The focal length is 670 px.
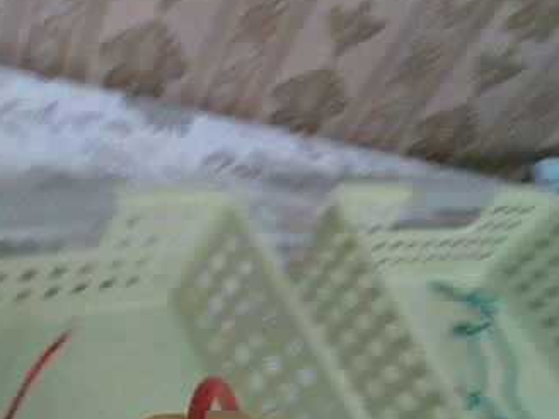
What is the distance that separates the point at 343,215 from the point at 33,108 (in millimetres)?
219

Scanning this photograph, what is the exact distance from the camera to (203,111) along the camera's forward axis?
53.0cm

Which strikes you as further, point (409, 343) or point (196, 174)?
point (196, 174)

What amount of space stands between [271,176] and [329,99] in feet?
0.326

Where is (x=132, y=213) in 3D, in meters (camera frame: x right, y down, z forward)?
(-0.067, 0.002, 0.296)

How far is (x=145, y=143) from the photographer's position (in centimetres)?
45.4

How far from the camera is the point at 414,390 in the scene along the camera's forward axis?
31.9 cm

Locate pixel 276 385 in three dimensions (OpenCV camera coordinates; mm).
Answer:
(-2, 80, 304)

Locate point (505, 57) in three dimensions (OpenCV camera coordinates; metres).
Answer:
(0.180, -0.124, 0.565)

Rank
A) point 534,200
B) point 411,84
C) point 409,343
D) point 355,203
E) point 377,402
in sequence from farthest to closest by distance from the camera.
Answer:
point 411,84 > point 534,200 > point 355,203 > point 377,402 > point 409,343

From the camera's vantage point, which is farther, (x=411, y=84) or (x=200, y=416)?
(x=411, y=84)

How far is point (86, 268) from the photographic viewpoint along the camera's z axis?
12.13 inches

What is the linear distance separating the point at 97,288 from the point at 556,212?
32.3cm

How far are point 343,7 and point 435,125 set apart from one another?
0.160 metres

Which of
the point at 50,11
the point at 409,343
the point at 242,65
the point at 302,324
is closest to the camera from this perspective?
the point at 302,324

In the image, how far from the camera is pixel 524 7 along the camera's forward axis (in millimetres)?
533

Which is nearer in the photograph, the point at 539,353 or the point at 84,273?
the point at 84,273

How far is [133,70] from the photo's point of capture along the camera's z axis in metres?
0.487

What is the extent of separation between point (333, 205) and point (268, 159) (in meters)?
0.151

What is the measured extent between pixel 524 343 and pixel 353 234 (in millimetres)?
206

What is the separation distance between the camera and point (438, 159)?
0.638m

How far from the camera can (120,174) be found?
0.422 metres

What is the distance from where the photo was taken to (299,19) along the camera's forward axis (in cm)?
49.1
